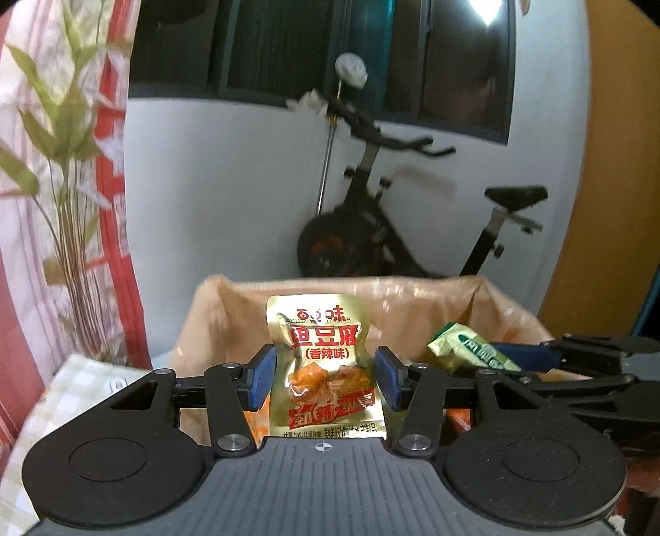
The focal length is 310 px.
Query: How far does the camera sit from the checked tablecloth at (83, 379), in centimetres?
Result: 36.3
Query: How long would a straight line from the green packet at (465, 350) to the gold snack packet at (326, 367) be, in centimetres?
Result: 9.2
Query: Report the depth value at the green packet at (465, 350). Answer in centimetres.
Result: 17.4
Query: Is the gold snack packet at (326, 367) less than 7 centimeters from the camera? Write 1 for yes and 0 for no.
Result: 0
